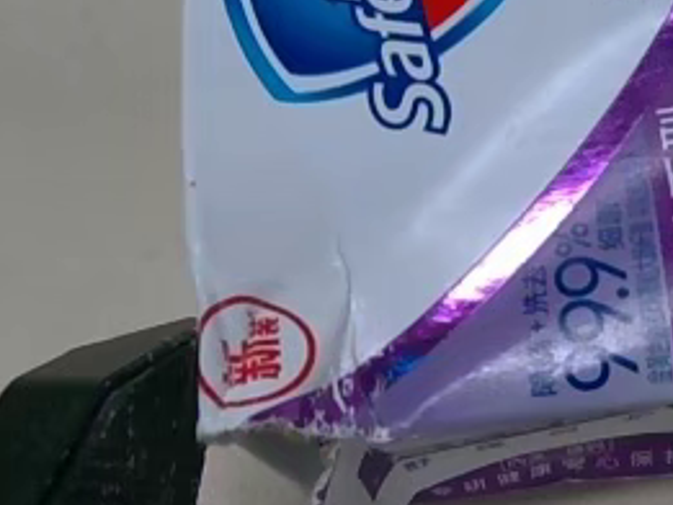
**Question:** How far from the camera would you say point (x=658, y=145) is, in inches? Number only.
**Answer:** 3.3

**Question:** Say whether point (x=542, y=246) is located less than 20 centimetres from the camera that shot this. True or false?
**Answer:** true

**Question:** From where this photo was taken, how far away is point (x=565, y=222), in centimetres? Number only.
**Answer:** 8.5

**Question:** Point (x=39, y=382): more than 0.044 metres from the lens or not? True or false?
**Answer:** true

